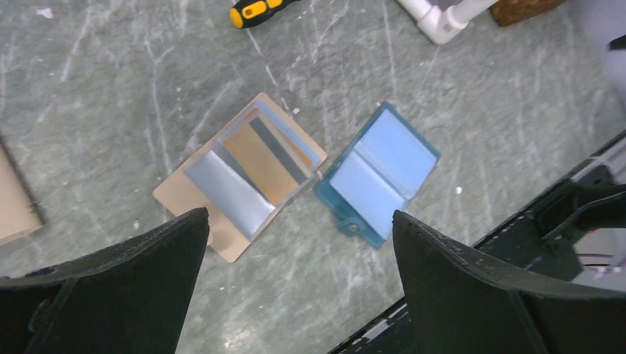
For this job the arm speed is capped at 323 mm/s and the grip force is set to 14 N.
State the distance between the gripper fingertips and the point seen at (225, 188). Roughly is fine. Something like 19cm.
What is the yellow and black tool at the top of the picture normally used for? It looks like a screwdriver, which is normally used for turning screws.
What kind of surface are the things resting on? A grey, scuffed, stone-like surface.
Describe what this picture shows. Dark gripper fingers reach over a scuffed grey surface holding a tan tray-like object and a blue one, with a yellow and black handle and part of a white object near the top edge.
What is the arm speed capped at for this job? The arm speed is capped at 323 mm/s.
